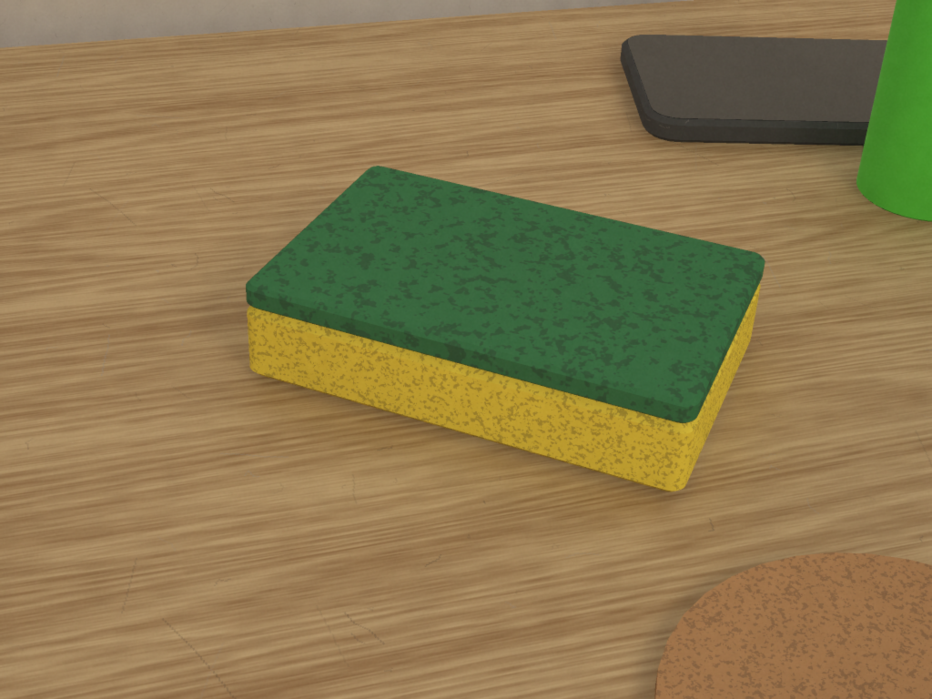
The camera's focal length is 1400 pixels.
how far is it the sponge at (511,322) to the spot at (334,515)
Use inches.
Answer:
~2.3 inches
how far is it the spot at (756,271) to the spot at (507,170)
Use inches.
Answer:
~4.6 inches
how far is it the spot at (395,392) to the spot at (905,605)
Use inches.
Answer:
~4.7 inches
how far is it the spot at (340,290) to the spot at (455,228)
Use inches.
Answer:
~1.6 inches
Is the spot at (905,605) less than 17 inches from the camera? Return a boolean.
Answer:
True
